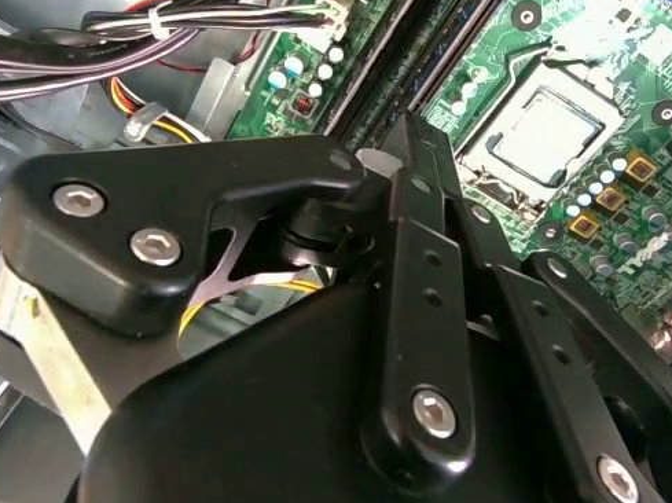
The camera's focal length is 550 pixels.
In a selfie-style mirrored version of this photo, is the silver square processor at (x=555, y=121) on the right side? No.
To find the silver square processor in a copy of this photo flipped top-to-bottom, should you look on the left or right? Right.
